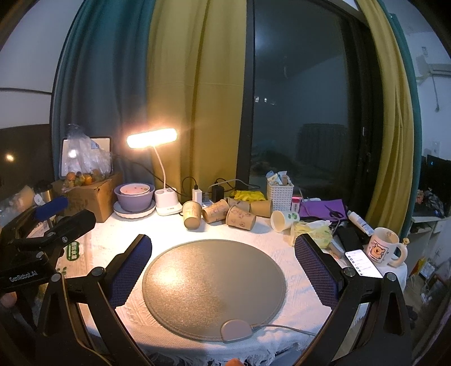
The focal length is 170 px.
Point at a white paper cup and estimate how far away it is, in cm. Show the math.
Position in the image: (283, 220)
Opposite edges: (285, 211), (285, 230)
Apparent size = 230 − 211 = 19 px
Real size ≈ 6.0 cm
Depth = focal length × real size / apparent size = 170 × 6.0 / 19 = 53.7 cm
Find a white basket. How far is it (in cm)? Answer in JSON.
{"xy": [280, 191], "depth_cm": 65.2}
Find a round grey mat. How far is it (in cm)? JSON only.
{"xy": [213, 284], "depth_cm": 32.3}
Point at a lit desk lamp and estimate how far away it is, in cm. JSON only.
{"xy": [152, 138], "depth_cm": 47.7}
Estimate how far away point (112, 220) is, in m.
0.524
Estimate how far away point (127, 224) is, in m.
0.519
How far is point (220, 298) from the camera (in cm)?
28.8
